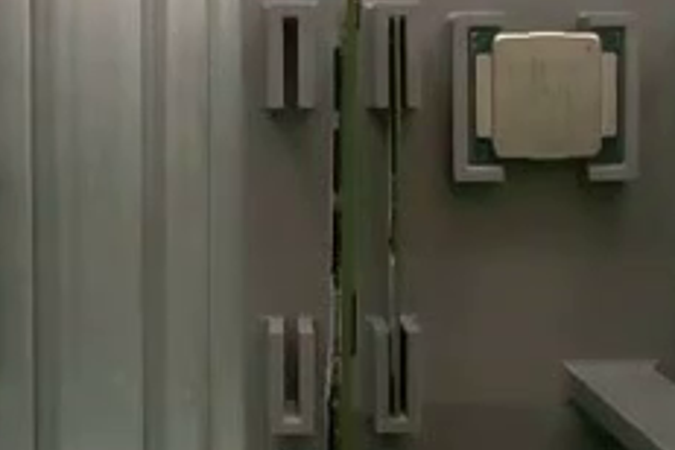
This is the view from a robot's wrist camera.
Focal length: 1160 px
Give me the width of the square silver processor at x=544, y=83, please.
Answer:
It measures about 49 millimeters.
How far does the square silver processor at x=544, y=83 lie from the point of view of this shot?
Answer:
Depth: 398 millimeters.
